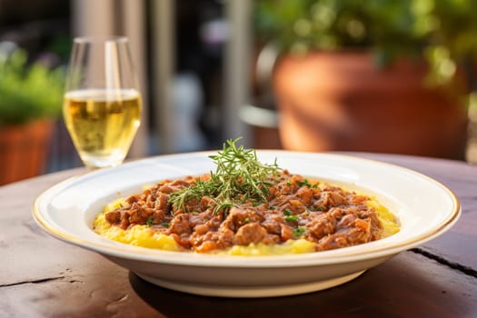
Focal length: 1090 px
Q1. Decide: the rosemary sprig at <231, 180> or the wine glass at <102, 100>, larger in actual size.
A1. That would be the wine glass.

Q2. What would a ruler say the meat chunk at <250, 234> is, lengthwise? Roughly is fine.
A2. Somewhere around 2 centimetres.

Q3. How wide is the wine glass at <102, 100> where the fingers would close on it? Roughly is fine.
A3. Roughly 7 centimetres.

